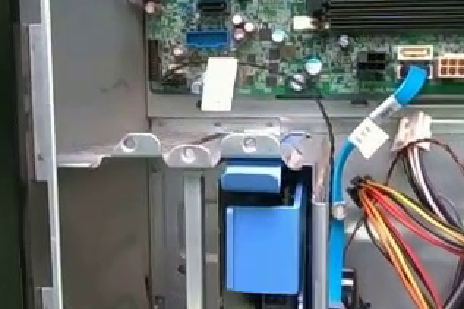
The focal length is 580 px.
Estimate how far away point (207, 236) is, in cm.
18.2
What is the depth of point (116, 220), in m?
0.284
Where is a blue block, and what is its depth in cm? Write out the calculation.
Location: (264, 237)
Edges: (226, 236), (304, 239)
Apparent span = √((304 − 226)² + (239 − 236)²) = 78 px
Physical span ≈ 2.3 cm
Distance from the camera = focal length × physical span / apparent span = 580 × 2.3 / 78 = 17.1 cm
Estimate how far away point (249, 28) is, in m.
0.294
